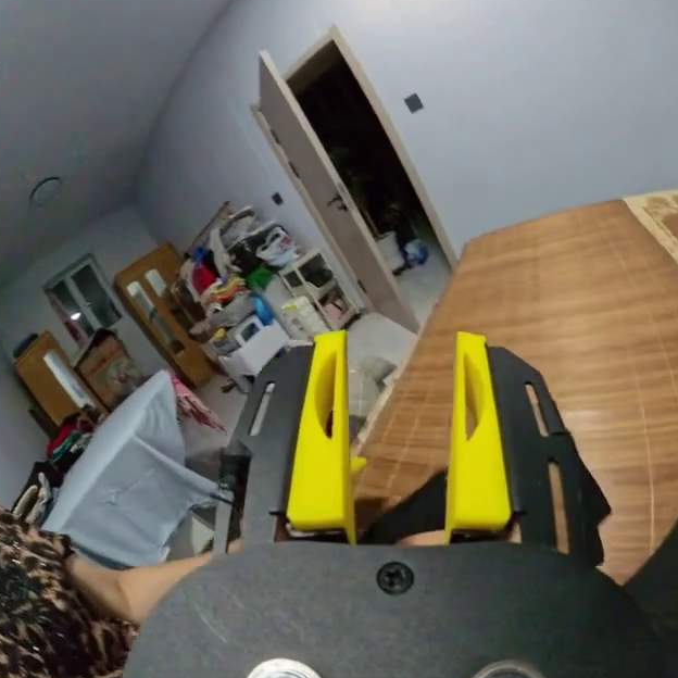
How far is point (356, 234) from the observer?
282.1 cm

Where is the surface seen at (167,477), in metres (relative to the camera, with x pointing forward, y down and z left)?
(1.465, 0.738, 0.980)

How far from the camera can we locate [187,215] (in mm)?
5247

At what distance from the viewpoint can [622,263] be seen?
2.755ft

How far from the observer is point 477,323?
1132 mm

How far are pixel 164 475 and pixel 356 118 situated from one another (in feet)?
13.061

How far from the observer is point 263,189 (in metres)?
3.899

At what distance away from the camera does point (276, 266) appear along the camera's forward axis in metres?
3.848

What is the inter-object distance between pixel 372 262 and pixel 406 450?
8.153ft

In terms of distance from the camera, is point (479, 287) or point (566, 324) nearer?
point (566, 324)

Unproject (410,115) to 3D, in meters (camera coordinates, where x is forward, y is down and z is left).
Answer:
(2.340, -2.097, -0.564)

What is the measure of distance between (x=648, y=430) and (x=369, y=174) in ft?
14.431

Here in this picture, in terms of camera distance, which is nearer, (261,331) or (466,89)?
(466,89)

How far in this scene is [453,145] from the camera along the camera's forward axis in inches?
89.13

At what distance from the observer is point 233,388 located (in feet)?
16.807

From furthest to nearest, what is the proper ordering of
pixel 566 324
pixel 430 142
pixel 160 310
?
pixel 160 310
pixel 430 142
pixel 566 324

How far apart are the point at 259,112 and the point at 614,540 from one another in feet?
14.880

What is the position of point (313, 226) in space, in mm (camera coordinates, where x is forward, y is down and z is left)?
(3824, -1452, 367)

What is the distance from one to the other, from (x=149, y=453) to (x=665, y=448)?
6.669 ft

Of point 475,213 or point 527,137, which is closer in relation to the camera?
point 527,137

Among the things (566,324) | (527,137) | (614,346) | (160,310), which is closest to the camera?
(614,346)

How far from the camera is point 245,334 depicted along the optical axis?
3.757m

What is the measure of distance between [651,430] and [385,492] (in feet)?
2.237
